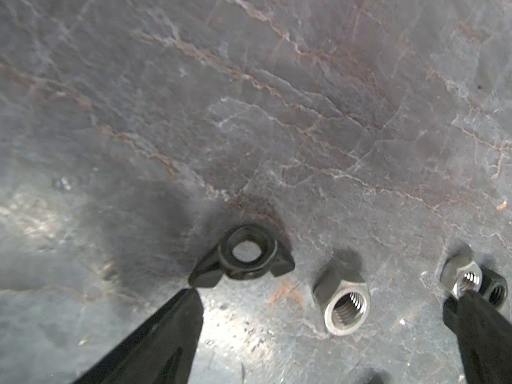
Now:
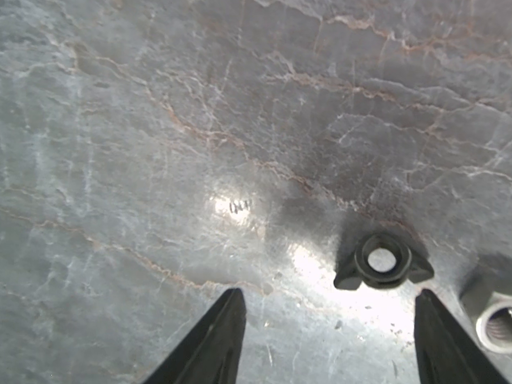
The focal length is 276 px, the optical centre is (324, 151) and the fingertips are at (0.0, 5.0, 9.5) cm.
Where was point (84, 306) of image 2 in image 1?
out of view
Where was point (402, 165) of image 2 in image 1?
[279, 160]
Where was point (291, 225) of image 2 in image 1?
[143, 212]
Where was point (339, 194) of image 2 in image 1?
[210, 181]
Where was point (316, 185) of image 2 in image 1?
[184, 168]
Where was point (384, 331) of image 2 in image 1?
[237, 331]
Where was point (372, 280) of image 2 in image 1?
[235, 271]
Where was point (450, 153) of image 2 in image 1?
[321, 155]
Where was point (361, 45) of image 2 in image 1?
[256, 35]
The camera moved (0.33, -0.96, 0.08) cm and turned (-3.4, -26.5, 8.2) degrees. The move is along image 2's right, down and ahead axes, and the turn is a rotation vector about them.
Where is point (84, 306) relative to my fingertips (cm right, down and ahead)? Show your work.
Same point in image 1: out of view, so can't triangulate
Depth by eye ≈ 12.5 cm
Right of the camera ≈ -10.9 cm
Down from the camera ≈ 6.6 cm
Offset = (right, down, depth) - fingertips = (-10.9, 6.6, 12.5) - (0.0, 5.0, 9.5) = (-10.9, 1.6, 3.0) cm
Would closing now pinch that exact spot? no
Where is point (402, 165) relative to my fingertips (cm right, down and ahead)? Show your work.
Same point in image 1: (279, 160)
Lens distortion: small
With the camera's turn undone = (279, 160) rotated by (3.4, 26.5, -8.2) degrees = (410, 140)
Shift in y = 140 - 165 = -25 px
Pixels from centre = 140 - 151 = -11 px
Depth = (focal length · move down - pixels from centre · move ahead) / shift = (276 · (-0.96) - (-11) · 0.08) / (-25) = (-264.96 - (-0.88)) / (-25) = -264.08 / (-25) = 10.6 cm
Right of the camera = (x - centre x) · depth / focal length = (402 - 324) · 10.6 / 276 = 3.0 cm
Down from the camera = (y - centre y) · depth / focal length = (165 - 151) · 10.6 / 276 = 0.5 cm
Offset = (right, down, depth) - fingertips = (3.0, 0.5, 10.6) - (0.0, 5.0, 9.5) = (3.0, -4.5, 1.1) cm
Would closing now pinch that exact spot? no
